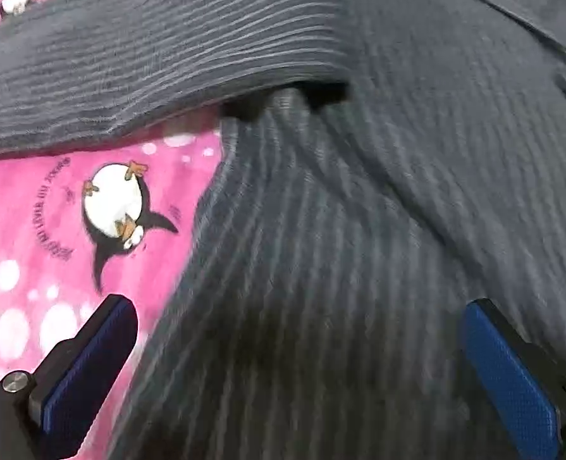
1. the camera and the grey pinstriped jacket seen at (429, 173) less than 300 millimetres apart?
Yep
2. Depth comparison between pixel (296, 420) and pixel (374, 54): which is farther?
Pixel (374, 54)
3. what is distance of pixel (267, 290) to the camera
About 137 millimetres
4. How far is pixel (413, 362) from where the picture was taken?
About 124 millimetres
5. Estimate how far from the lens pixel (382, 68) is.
About 190 millimetres
